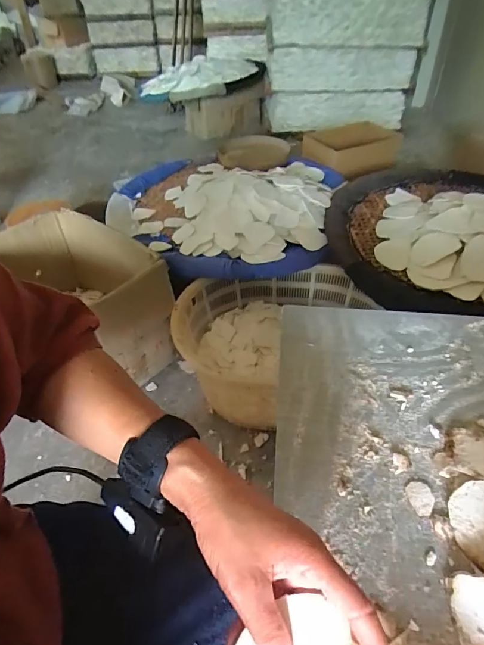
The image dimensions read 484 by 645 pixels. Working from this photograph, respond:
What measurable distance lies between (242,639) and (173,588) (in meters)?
0.19

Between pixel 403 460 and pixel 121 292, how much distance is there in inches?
36.31

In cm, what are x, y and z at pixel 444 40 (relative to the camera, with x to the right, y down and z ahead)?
(107.2, -149.3, 211.1)

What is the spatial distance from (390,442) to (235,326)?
2.657 feet

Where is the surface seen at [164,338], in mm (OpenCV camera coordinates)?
(-230, 47, 1178)

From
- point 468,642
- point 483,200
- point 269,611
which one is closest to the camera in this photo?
point 269,611

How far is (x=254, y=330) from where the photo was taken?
1.17 metres

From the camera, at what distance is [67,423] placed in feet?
1.06

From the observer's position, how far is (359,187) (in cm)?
135.2

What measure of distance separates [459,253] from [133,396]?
38.86 inches

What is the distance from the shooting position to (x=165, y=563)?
16.61 inches

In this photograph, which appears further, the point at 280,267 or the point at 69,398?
the point at 280,267

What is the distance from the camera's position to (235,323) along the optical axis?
1.21 metres

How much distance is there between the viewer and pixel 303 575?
0.788 feet

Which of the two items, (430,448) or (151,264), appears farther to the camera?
(151,264)

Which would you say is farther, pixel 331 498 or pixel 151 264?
pixel 151 264

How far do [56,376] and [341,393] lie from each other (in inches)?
12.16

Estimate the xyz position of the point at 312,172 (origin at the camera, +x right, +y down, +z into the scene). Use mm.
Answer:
(279, -599, 1591)

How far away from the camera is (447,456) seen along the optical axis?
1.334ft

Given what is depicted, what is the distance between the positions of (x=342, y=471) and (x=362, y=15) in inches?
106.24

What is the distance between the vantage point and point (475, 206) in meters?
1.07

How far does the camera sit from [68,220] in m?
1.30

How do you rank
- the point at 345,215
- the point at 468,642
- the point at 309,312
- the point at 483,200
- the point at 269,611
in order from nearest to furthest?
1. the point at 269,611
2. the point at 468,642
3. the point at 309,312
4. the point at 483,200
5. the point at 345,215
